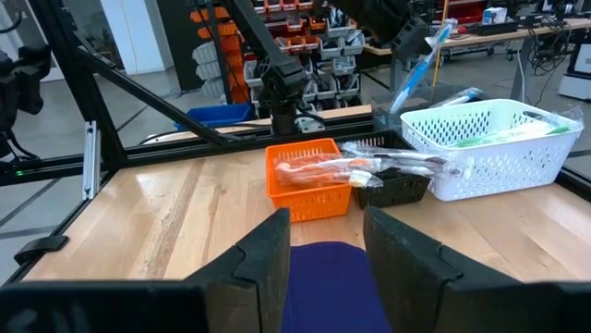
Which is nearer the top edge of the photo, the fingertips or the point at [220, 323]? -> the fingertips
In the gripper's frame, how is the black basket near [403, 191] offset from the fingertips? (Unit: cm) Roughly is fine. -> right: 13 / down: 11 / forward: 26
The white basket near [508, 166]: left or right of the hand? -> right
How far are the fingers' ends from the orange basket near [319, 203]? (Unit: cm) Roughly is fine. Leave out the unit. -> 28
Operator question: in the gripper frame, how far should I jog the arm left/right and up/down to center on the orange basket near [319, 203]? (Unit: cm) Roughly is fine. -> right: 2 / down: 12
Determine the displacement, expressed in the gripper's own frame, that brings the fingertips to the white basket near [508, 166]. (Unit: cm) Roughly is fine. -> right: 26 / down: 8 / forward: 26
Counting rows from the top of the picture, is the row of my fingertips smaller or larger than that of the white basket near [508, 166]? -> larger
